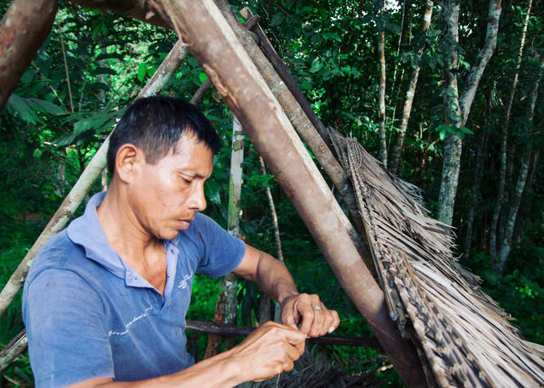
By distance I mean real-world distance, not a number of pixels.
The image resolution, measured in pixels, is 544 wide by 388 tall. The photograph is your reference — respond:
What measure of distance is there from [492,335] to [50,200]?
8.43m

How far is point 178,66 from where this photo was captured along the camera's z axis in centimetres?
181

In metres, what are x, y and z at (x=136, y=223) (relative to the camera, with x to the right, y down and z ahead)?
(-0.48, 0.11, 1.22)

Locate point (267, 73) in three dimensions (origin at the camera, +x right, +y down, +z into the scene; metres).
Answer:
(-0.02, -0.55, 1.58)

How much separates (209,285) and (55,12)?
4079 millimetres

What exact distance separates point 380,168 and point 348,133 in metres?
2.45

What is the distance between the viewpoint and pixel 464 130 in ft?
8.87

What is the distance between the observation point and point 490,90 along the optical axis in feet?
14.7

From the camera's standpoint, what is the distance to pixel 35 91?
2.34 metres

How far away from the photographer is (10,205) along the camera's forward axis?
7.00m

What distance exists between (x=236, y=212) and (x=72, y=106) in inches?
50.7

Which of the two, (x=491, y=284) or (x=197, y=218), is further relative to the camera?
(x=491, y=284)

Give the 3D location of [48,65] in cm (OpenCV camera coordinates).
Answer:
(-143, -82, 220)

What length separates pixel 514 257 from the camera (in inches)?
197

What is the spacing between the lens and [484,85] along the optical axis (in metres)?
4.50

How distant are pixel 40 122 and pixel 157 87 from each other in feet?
4.19

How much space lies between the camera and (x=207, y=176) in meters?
1.22

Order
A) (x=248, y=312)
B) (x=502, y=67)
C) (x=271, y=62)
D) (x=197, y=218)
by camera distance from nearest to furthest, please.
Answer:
(x=197, y=218) < (x=271, y=62) < (x=248, y=312) < (x=502, y=67)

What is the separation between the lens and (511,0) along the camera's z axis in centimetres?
411

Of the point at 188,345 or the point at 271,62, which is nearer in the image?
the point at 271,62

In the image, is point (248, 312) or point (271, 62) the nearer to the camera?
point (271, 62)

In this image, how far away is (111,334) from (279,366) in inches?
21.2

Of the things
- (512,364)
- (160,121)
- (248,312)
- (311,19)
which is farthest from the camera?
(311,19)
